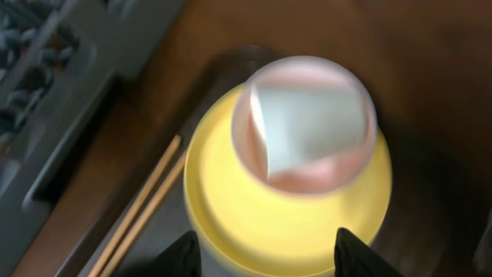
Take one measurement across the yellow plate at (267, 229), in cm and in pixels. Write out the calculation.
Actual size ~ 18.2 cm
Opposite edges: (186, 163), (378, 227)
Size in the image = sqrt((378 - 186)**2 + (227 - 163)**2) = 202 px
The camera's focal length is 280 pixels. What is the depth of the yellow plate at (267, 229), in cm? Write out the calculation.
Distance = focal length * actual size / size in the image = 280 * 18.2 / 202 = 25.2 cm
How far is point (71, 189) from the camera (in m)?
0.281
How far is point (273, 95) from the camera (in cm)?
21.2
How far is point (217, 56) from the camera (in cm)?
30.3
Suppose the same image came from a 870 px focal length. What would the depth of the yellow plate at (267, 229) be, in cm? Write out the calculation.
Distance = focal length * actual size / size in the image = 870 * 18.2 / 202 = 78.4 cm
